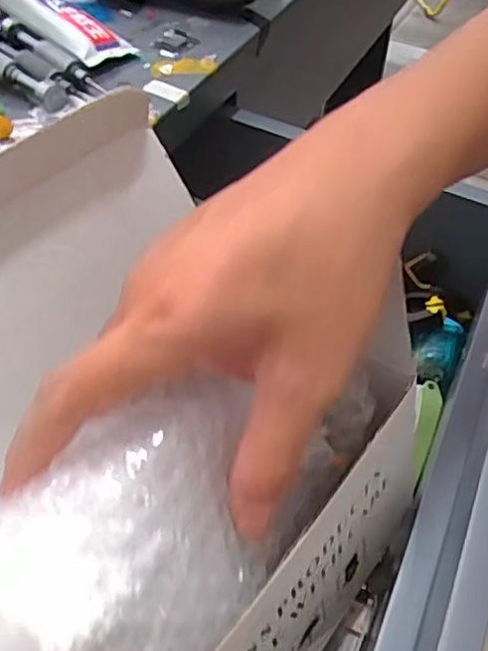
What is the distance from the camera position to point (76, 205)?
27.9 centimetres

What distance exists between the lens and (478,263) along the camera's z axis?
1.593 feet

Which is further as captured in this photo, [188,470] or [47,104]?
[47,104]

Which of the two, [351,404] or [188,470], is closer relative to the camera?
[188,470]

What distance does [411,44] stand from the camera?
207.4cm

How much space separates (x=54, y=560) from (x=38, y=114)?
0.288 meters

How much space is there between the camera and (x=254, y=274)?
207 mm

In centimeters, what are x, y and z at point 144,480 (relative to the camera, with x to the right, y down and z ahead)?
(-3.3, 5.2, 22.7)

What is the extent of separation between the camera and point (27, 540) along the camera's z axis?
215 millimetres

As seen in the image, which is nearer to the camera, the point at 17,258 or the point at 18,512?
the point at 18,512

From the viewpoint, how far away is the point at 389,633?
34.3 cm

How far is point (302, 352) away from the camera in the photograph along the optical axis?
0.211 m

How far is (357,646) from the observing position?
349 mm

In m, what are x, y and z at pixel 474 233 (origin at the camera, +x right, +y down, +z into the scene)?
(0.167, -0.067, 0.457)

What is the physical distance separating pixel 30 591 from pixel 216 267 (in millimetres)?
114

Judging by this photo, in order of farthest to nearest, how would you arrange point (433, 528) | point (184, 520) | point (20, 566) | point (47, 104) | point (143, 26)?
point (143, 26) → point (47, 104) → point (433, 528) → point (184, 520) → point (20, 566)

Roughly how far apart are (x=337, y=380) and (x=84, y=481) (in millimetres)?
91

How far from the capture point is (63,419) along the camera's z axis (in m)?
0.225

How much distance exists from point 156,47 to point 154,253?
29.6 cm

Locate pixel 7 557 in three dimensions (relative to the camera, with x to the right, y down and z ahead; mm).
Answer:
(-73, 72, 212)

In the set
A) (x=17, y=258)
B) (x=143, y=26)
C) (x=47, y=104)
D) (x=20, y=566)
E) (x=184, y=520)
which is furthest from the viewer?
(x=143, y=26)

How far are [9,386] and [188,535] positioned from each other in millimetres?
96

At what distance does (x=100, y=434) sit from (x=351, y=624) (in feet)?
0.665
